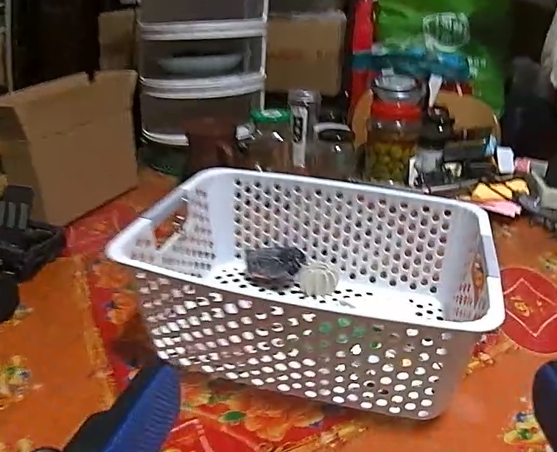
Prompt: By how much does the camera's distance to the spot at x=436, y=22 exceed its distance to the spot at x=54, y=225?
[A] 0.476 m
[B] 0.923 m
[C] 1.790 m
[D] 0.245 m
Response: [A] 0.476 m

Prompt: Given 0.3 m, is the spot at x=509, y=354 nearer the camera than that?
[A] Yes
[B] No
Response: [B] No

Prompt: What's the distance from my viewpoint to the spot at x=172, y=386?
[A] 0.024 m
[B] 0.246 m
[C] 0.053 m
[D] 0.114 m
Response: [D] 0.114 m

Prompt: Which is the closer of the two, the spot at x=379, y=23 or the spot at x=258, y=199?
[A] the spot at x=379, y=23
[B] the spot at x=258, y=199
Response: [B] the spot at x=258, y=199

Prompt: Say how far the spot at x=54, y=225 is from the spot at x=509, y=354.
[A] 0.219 m
[B] 0.433 m
[C] 0.610 m
[D] 0.308 m
Response: [C] 0.610 m

Prompt: What's the distance from my viewpoint to the spot at x=419, y=76?
[A] 1.137 m
[B] 2.008 m
Response: [A] 1.137 m

Prompt: Measure the straight-line distance from the spot at x=436, y=22 to the spot at x=172, y=386.
[A] 2.407 m
[B] 0.613 m
[C] 1.215 m
Response: [C] 1.215 m

